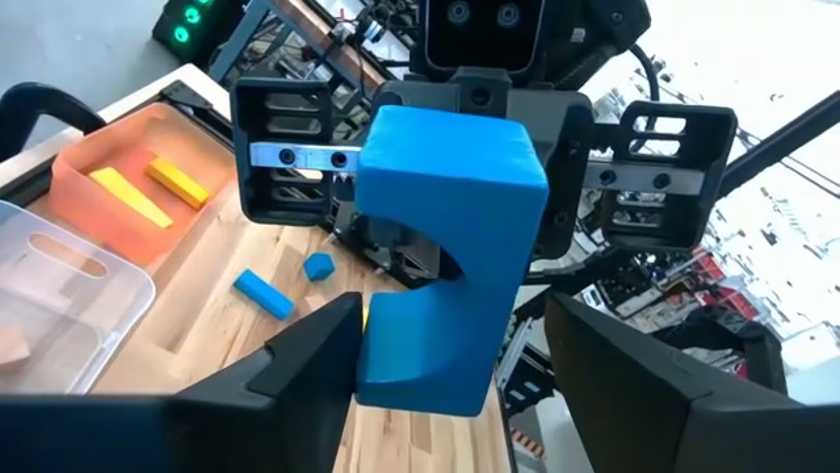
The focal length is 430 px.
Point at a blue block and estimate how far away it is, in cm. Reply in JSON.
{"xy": [450, 178], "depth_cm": 7.4}
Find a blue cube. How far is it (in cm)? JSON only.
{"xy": [319, 267], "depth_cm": 61.2}
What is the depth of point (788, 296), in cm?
252.8
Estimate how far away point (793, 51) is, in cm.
269.6
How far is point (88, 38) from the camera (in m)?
1.870
